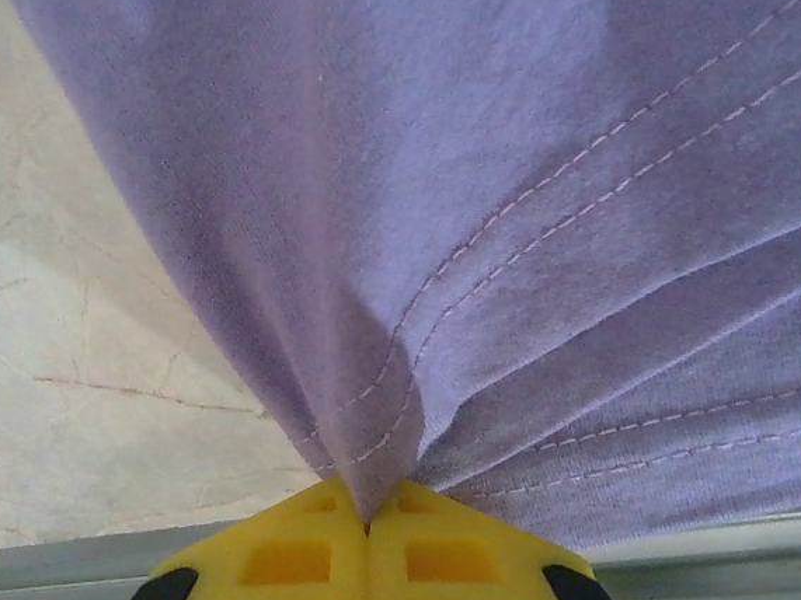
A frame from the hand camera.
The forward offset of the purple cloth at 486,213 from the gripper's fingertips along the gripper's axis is 0.009 m.
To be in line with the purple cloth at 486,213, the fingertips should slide 0.017 m right.
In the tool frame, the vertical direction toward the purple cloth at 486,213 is up.
